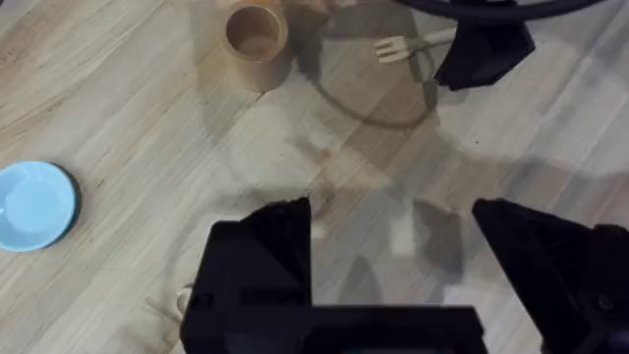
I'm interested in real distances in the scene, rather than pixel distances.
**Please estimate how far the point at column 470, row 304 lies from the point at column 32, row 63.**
466 millimetres

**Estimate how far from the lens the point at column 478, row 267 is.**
326 millimetres

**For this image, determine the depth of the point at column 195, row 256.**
318 millimetres

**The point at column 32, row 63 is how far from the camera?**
342 millimetres

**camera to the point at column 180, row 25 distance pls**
355 millimetres

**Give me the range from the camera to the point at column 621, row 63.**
368 millimetres

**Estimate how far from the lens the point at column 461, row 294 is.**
322 millimetres

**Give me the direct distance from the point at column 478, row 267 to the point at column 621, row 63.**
263 millimetres

